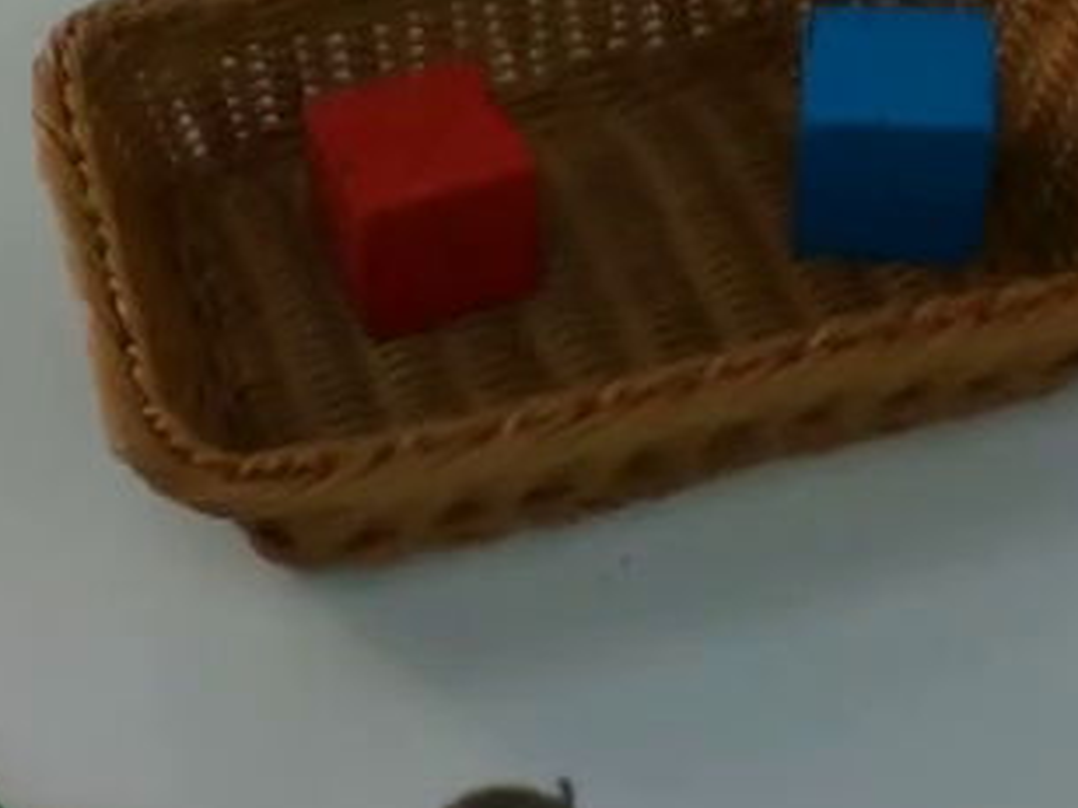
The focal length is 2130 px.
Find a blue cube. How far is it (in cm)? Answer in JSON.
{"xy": [901, 82], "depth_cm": 56.4}
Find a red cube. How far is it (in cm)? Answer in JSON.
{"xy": [428, 180], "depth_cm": 54.9}
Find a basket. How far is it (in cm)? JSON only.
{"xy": [365, 442], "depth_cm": 48.4}
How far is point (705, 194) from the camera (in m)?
0.615
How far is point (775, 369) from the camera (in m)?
0.497
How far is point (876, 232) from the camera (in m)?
0.583
